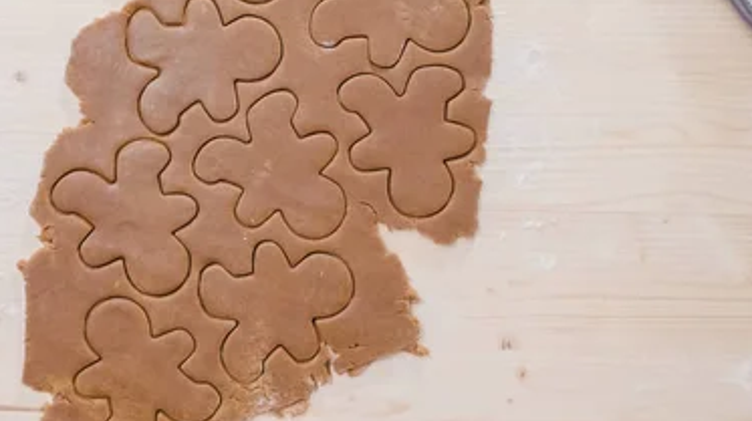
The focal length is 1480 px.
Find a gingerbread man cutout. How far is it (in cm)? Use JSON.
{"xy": [390, 3], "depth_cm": 78.4}
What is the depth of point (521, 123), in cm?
78.8
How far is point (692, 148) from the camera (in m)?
0.792
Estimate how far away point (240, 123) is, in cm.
78.1
